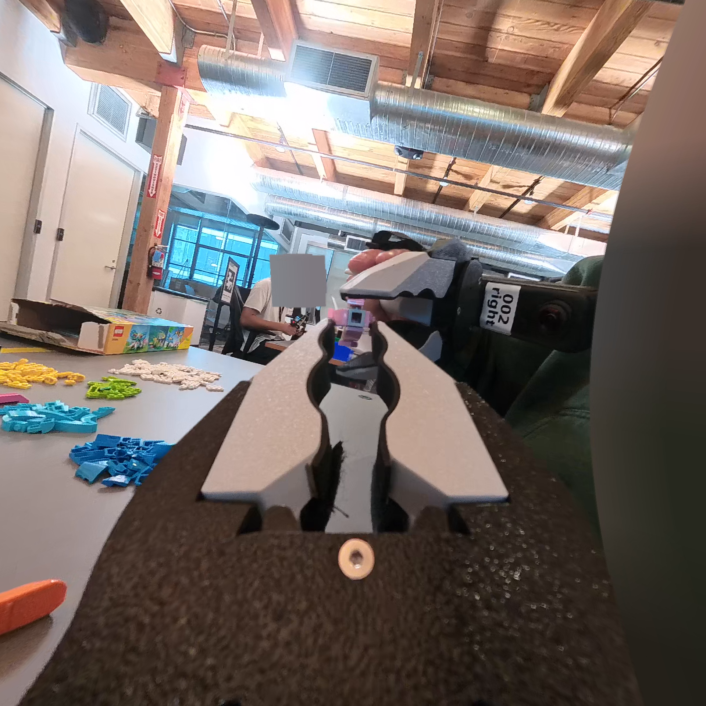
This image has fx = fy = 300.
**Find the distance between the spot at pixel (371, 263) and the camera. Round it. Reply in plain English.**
The spot at pixel (371, 263) is at a depth of 21 centimeters.

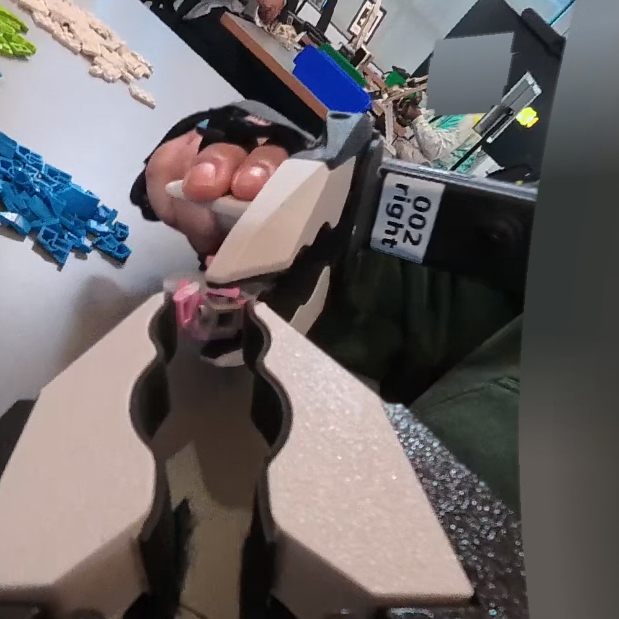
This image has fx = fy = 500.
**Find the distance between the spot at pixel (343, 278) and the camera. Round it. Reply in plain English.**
The spot at pixel (343, 278) is at a depth of 24 centimeters.

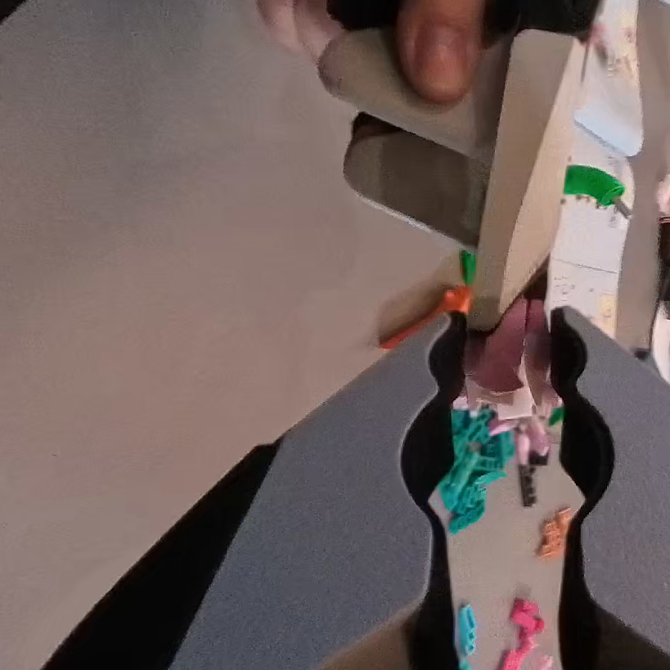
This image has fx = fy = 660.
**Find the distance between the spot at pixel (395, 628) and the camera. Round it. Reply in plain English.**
The spot at pixel (395, 628) is at a depth of 7 centimeters.

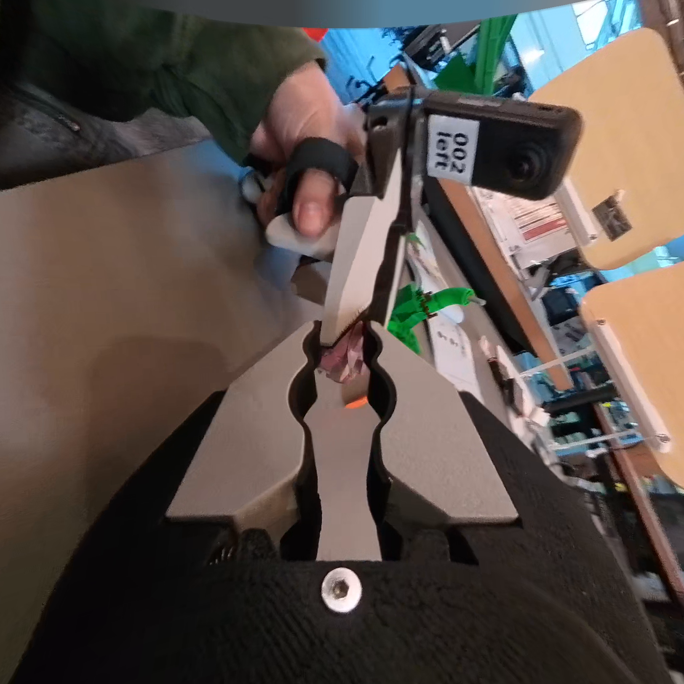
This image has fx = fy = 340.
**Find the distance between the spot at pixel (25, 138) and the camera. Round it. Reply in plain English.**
The spot at pixel (25, 138) is at a depth of 22 centimeters.

